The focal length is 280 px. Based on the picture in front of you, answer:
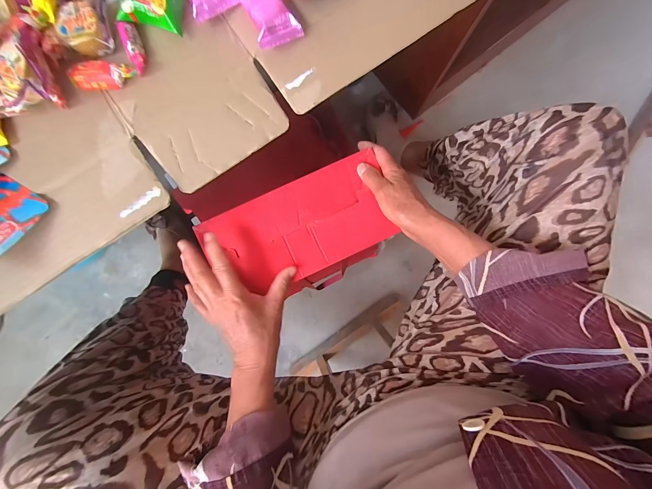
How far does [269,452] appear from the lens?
0.29 metres

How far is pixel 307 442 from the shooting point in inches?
13.50

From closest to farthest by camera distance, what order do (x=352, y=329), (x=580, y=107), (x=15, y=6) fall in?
(x=15, y=6), (x=580, y=107), (x=352, y=329)

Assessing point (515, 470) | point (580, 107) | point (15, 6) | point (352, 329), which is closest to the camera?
point (515, 470)

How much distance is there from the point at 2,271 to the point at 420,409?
427 millimetres

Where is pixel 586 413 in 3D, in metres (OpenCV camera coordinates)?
(0.214, 0.139, 0.234)

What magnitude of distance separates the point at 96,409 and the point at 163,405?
0.07 meters

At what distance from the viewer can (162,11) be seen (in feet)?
0.87

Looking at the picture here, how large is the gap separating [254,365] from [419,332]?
220 millimetres

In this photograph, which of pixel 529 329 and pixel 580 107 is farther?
pixel 580 107

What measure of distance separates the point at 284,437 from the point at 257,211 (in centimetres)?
27.2

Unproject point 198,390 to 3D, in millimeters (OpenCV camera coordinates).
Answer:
(-175, 200, 389)

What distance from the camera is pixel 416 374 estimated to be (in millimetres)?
361

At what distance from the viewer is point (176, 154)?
0.29m

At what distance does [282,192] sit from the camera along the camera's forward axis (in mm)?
381

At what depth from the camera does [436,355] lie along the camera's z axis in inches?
14.16

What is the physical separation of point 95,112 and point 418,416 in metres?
0.45

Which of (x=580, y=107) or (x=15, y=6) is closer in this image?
(x=15, y=6)

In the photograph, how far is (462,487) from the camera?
0.602 ft

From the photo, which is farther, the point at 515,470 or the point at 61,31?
the point at 61,31

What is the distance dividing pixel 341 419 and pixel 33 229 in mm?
381

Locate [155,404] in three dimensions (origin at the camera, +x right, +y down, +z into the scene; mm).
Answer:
(-210, 197, 350)

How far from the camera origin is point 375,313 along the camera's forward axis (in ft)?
2.29
